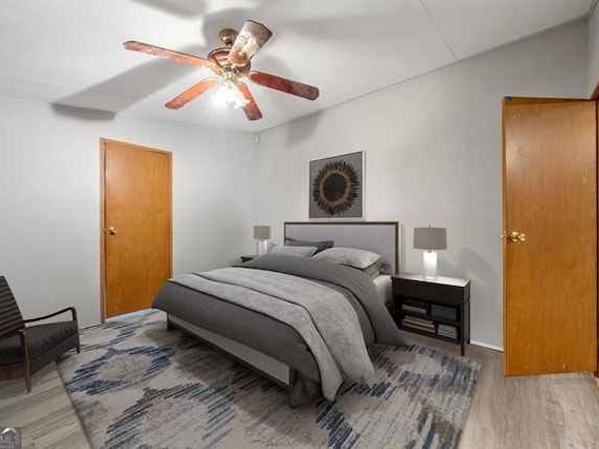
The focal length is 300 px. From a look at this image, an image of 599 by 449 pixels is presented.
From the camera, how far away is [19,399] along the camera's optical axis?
6.63 ft

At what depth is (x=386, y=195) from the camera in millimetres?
3515

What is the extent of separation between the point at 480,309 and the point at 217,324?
240 cm

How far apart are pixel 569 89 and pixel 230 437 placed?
3.51 m

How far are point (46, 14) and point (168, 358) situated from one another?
2.73 metres

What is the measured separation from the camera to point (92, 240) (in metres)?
3.58

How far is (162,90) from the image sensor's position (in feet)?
10.5

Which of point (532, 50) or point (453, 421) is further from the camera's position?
point (532, 50)

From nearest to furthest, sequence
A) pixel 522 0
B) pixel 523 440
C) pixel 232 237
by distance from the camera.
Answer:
pixel 523 440
pixel 522 0
pixel 232 237

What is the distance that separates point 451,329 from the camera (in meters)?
2.73

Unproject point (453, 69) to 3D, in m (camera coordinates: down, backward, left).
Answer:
(-1.52, -2.95, -1.51)

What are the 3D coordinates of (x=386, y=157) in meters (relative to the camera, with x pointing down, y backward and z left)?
(-0.78, -3.49, -1.01)

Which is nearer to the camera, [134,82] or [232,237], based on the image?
[134,82]

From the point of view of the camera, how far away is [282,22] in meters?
2.17

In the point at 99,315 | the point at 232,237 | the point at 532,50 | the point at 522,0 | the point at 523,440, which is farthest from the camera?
the point at 232,237

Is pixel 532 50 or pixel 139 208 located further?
pixel 139 208

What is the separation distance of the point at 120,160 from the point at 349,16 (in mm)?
3188

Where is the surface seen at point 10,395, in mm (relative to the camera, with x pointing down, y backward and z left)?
(1215, -2067, 2052)

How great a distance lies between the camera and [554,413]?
1.87 meters

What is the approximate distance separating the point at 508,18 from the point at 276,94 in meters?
2.21

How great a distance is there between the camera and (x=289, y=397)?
196cm

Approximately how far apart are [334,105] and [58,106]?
3.30 m

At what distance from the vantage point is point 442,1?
2045 mm
